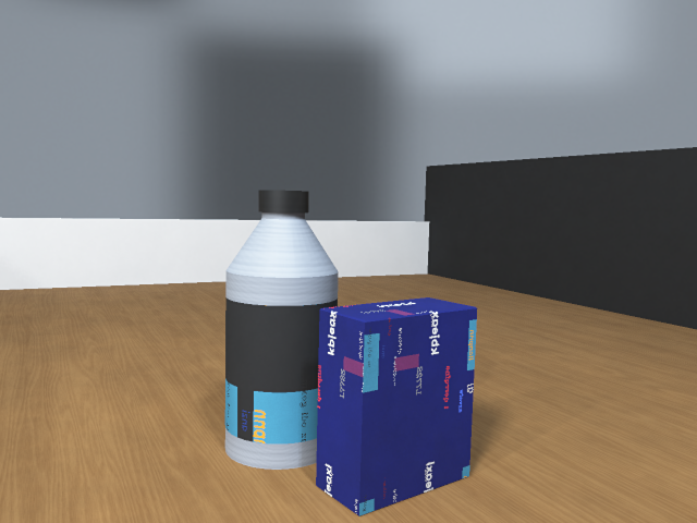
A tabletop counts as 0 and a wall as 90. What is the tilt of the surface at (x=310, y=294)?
90 degrees
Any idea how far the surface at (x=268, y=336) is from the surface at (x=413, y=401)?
88 millimetres
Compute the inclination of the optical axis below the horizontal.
6 degrees
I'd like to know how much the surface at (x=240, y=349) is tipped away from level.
90 degrees
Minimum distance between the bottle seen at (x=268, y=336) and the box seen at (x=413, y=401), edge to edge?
24 millimetres
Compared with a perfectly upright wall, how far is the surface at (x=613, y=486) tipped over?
90 degrees
